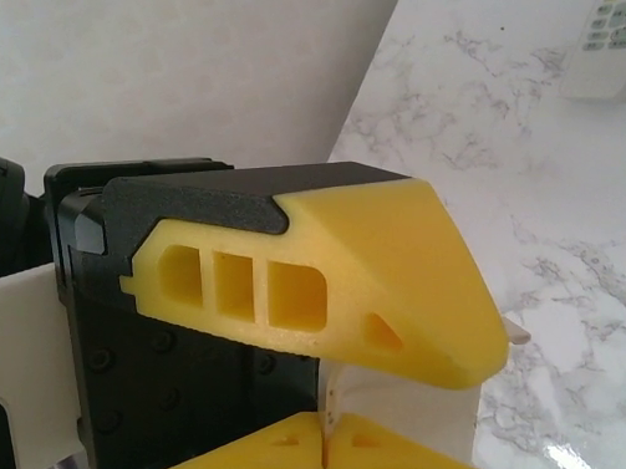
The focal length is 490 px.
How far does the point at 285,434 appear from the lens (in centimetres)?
7.9

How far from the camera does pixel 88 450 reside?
11.0 cm

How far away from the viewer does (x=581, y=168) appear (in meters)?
0.367

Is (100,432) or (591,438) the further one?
(591,438)

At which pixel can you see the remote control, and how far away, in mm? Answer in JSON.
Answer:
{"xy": [620, 16], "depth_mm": 354}

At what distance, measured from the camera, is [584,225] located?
0.354 metres

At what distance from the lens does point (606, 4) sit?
0.366 metres

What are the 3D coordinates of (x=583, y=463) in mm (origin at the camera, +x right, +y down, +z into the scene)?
(177, 150, 310)

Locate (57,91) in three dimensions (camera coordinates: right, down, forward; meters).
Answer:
(-0.300, -0.168, 0.584)

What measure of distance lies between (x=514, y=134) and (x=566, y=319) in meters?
0.172

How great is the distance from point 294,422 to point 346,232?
0.120ft

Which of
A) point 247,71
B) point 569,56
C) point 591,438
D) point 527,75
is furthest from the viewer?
point 247,71

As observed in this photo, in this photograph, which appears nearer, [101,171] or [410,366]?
[410,366]

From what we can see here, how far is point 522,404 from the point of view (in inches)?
14.10

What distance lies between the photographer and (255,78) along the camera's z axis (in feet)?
2.277

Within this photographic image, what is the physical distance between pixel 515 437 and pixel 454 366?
1.139 feet

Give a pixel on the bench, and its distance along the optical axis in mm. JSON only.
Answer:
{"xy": [621, 271], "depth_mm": 322}

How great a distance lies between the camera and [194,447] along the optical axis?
0.406ft

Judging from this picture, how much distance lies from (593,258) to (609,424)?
11.2 centimetres
